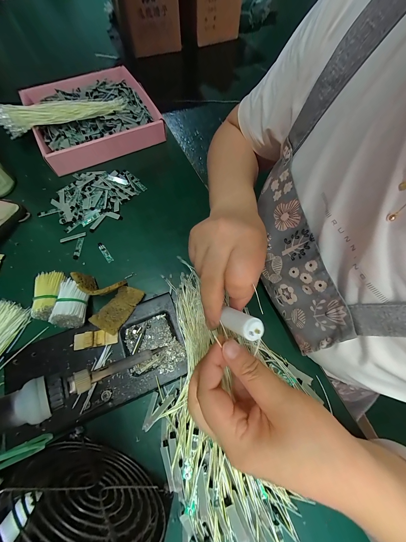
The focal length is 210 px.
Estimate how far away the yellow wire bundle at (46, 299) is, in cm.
26.2
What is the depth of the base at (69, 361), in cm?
23.7
